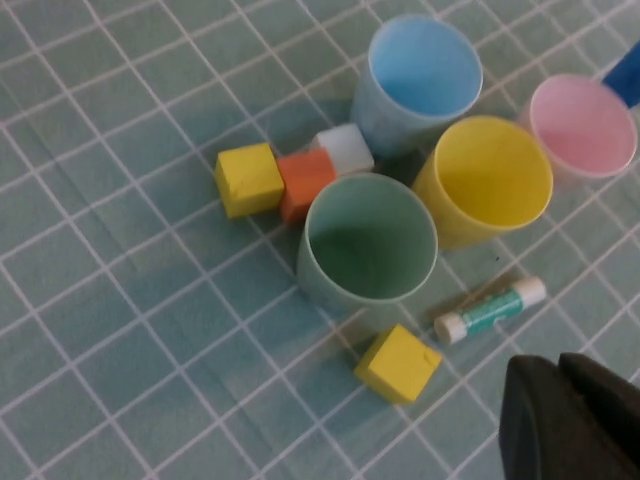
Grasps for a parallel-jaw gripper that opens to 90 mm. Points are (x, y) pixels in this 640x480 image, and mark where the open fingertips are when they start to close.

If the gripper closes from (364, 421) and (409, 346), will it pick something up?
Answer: No

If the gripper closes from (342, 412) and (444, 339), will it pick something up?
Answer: Yes

